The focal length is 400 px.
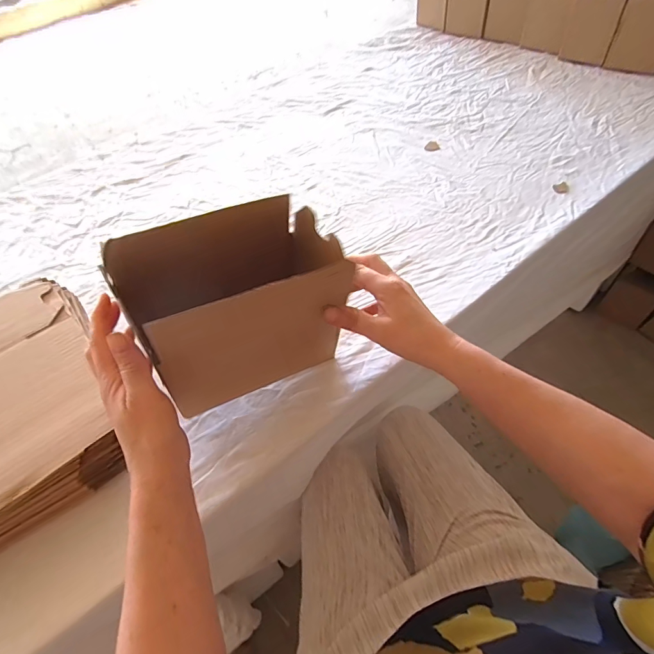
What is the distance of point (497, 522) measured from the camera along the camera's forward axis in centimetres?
51.8

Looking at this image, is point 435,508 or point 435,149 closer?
point 435,508

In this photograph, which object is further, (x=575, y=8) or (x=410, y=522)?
(x=575, y=8)

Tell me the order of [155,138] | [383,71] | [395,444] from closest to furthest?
[395,444]
[155,138]
[383,71]

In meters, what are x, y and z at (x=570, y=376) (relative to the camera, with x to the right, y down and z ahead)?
(0.807, 0.164, 1.314)

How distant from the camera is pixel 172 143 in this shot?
89.9 centimetres

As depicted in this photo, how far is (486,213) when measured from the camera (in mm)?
661

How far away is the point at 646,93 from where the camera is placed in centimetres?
86.1

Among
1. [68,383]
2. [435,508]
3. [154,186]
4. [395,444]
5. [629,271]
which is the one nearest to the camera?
[68,383]

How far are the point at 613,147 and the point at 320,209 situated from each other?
0.572m

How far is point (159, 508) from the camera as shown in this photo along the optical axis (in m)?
0.298

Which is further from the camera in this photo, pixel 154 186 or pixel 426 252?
pixel 154 186

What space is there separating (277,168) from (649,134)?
71.8 centimetres

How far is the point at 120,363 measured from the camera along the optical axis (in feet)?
1.039

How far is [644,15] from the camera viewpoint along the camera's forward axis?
86.0 cm

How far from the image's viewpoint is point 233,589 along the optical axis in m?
0.679

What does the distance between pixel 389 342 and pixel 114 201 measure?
67.1 centimetres

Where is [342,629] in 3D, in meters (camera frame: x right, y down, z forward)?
(0.018, 0.344, 0.452)

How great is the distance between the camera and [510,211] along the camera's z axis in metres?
0.661

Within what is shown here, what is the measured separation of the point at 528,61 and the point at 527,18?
0.125 meters

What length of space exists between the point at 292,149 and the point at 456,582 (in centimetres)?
80.7

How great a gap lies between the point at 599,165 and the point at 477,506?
0.638m

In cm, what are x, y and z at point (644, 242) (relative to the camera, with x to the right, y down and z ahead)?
(89.9, -23.8, 112.4)
